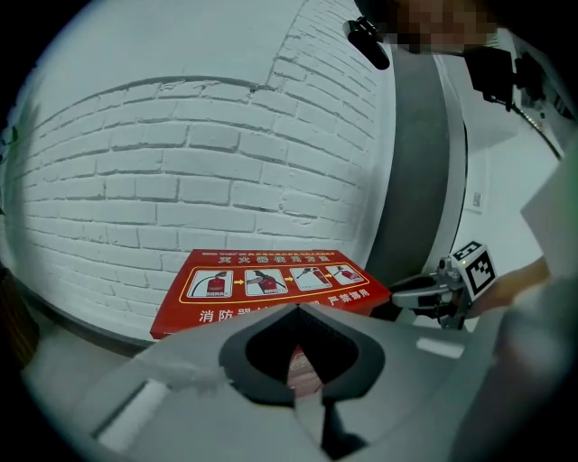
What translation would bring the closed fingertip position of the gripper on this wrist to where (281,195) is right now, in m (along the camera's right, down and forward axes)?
(-0.033, -0.148, 0.227)

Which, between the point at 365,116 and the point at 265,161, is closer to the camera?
the point at 265,161

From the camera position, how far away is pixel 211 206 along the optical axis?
289mm

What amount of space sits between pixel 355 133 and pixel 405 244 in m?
0.385

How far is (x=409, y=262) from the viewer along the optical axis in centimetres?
33.8

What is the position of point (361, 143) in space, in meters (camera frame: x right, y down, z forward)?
(0.228, -0.291, 0.366)

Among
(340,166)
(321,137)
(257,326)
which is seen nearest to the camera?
(257,326)

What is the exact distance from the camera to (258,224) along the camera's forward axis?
34.0 cm

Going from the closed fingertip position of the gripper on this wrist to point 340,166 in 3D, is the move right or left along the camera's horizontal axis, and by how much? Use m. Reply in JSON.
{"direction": "right", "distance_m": 0.136}

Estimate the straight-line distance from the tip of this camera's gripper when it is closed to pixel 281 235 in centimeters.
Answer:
26.5

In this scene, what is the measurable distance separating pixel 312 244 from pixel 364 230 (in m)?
0.208

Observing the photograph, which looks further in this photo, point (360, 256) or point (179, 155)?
point (360, 256)

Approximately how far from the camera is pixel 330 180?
14.50 inches

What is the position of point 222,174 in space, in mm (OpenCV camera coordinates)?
(-156, -133, 278)

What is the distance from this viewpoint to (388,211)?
0.407 meters

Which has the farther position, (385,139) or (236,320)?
(385,139)

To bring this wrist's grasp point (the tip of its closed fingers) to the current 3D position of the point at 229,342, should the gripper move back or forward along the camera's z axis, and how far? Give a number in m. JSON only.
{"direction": "back", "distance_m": 0.059}

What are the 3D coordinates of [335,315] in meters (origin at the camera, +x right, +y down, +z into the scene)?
(0.030, 0.056, 0.081)

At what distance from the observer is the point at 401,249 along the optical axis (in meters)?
0.365

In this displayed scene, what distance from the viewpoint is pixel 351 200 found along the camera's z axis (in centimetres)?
41.3

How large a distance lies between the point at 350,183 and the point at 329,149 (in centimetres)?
12.6

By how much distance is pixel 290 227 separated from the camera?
371mm

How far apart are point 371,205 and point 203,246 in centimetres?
52.8

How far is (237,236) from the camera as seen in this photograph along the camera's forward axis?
1.084ft

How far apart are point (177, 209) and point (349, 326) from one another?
373mm

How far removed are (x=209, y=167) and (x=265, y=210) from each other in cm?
16.9

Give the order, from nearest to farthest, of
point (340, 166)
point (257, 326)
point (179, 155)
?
point (257, 326)
point (179, 155)
point (340, 166)
